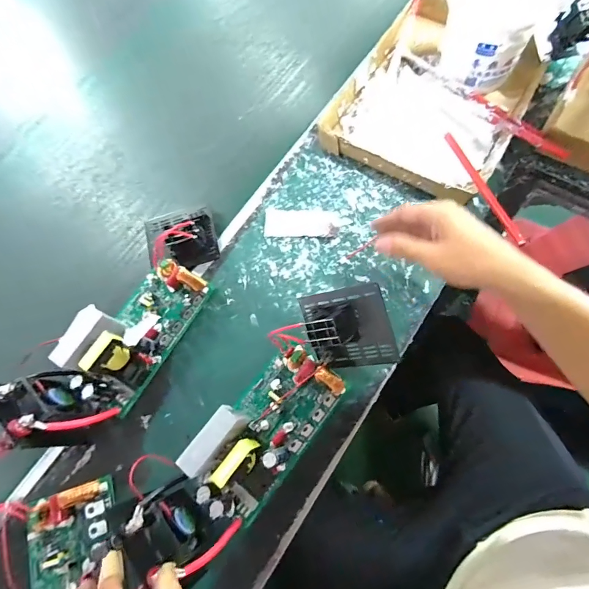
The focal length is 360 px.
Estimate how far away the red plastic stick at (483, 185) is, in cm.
45.0
